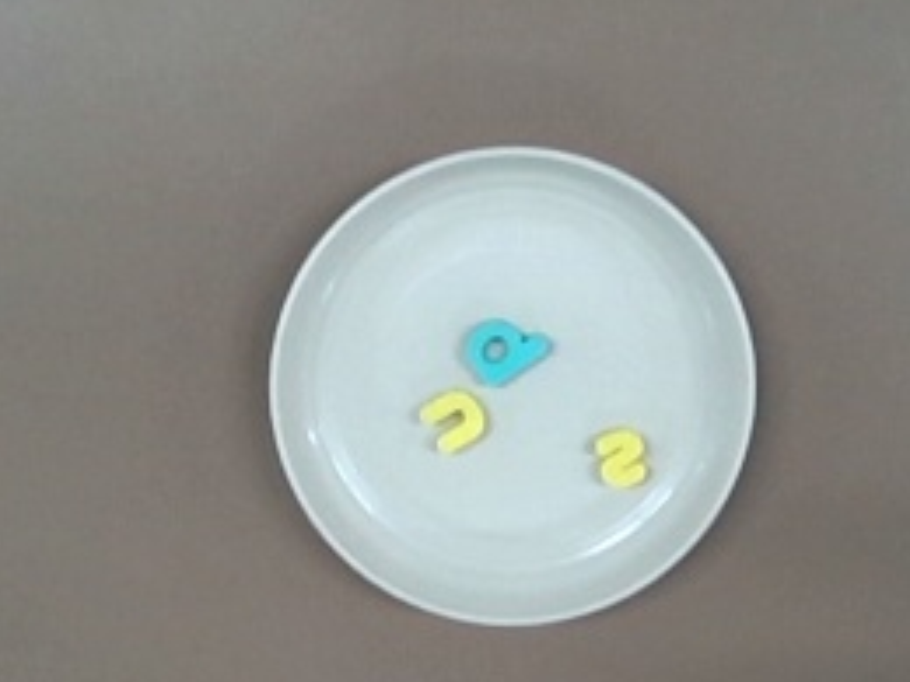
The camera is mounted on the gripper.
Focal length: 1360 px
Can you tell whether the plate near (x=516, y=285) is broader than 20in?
no

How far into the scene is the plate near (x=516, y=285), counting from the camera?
22.3in

